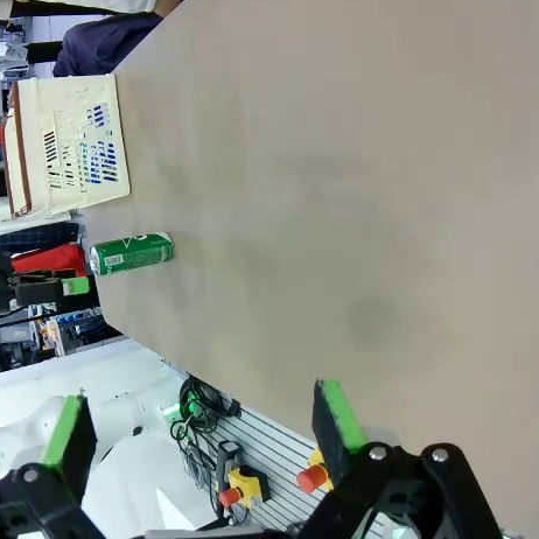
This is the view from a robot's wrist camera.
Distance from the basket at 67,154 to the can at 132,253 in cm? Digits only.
25.4
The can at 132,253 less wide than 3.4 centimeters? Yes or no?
No
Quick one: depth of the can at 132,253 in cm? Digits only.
64.6
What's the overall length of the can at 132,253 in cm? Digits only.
13.7
